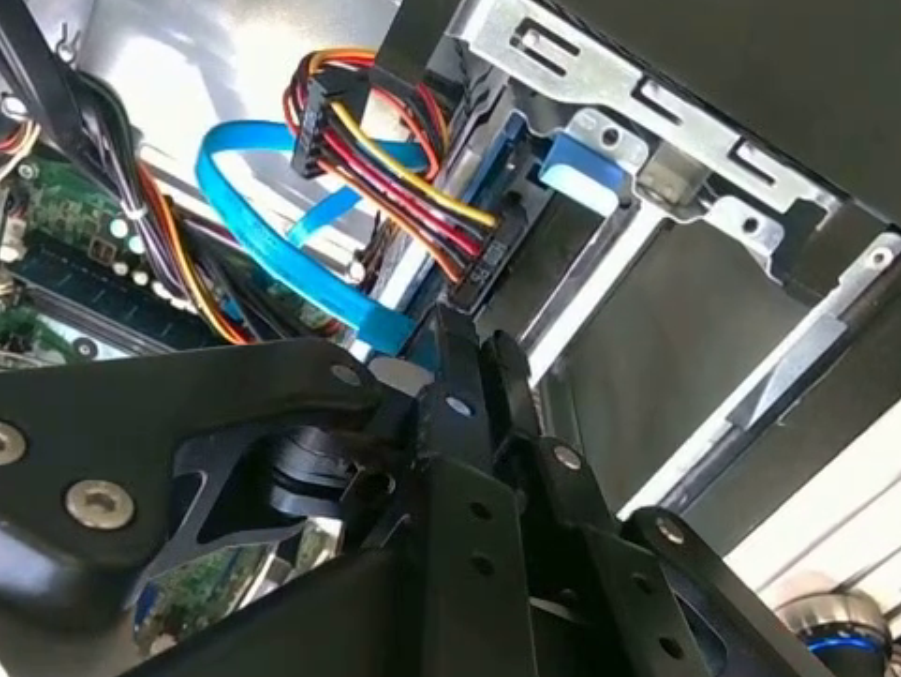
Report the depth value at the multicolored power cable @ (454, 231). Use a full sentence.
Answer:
The picture puts the multicolored power cable @ (454, 231) at a depth of 16.6 cm.
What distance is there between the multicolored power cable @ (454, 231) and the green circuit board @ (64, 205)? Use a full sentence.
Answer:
The estimated distance from the green circuit board @ (64, 205) to the multicolored power cable @ (454, 231) is 22.6 cm.
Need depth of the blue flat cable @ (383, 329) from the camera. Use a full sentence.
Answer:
The blue flat cable @ (383, 329) appears at a camera distance of 16.4 cm.
